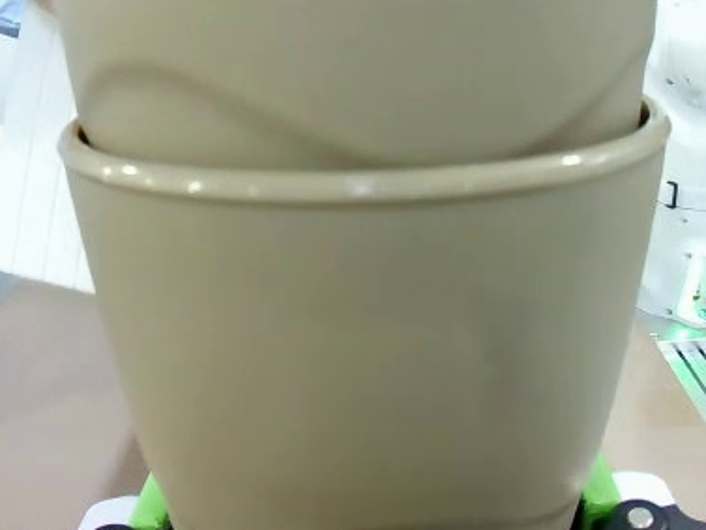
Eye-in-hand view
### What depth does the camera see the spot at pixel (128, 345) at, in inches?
Looks like 2.8 in.

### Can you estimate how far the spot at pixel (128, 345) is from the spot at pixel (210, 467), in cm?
Straight line: 1.7 cm.

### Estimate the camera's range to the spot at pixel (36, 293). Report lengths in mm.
I'd estimate 633 mm.

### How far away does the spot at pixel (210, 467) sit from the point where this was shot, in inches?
Its depth is about 2.9 in.

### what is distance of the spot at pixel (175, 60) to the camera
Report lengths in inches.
2.1 in, roughly.

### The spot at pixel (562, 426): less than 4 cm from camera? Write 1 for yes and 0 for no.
0

